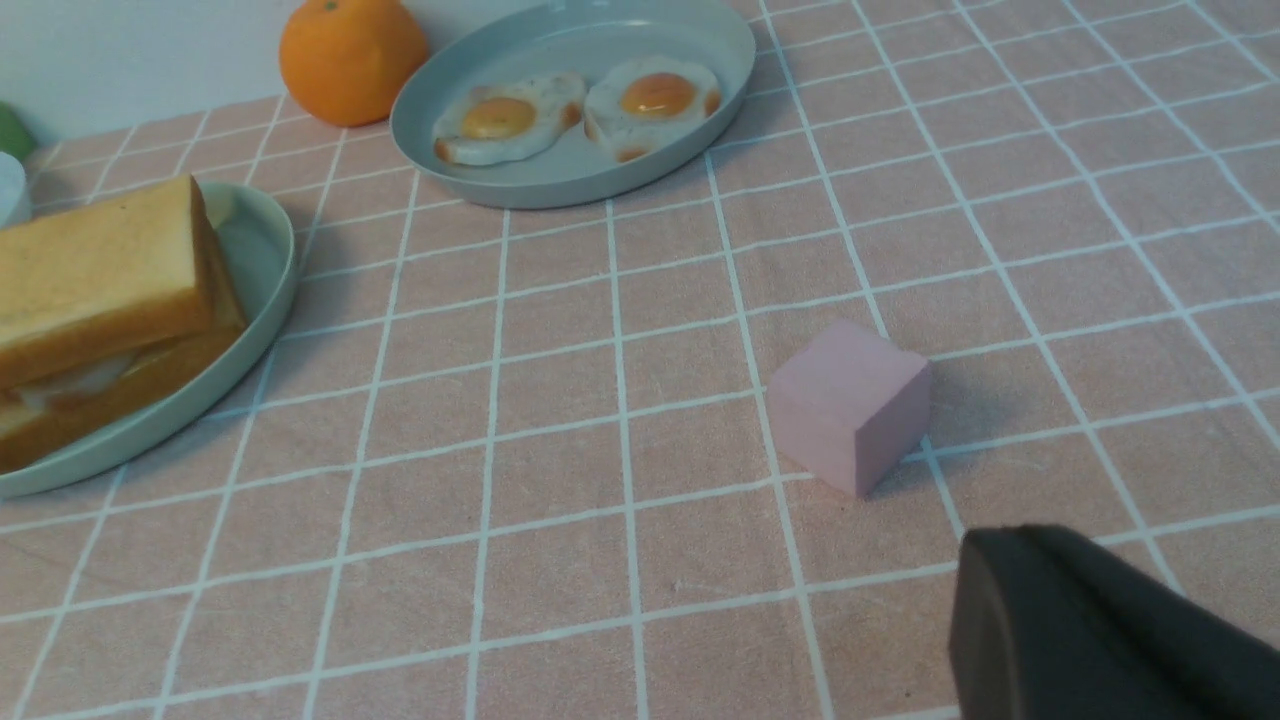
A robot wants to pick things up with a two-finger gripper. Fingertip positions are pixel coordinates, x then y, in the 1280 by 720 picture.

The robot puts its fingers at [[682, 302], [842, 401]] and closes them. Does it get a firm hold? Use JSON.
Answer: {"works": false, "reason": "finger_hits_object"}

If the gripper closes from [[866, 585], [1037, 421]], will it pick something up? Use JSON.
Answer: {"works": false, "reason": "misses"}

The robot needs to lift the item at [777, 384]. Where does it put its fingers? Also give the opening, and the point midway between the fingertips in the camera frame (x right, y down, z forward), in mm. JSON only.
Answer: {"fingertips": [[765, 378], [952, 492]], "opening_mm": 75, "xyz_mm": [61, 17, 288]}

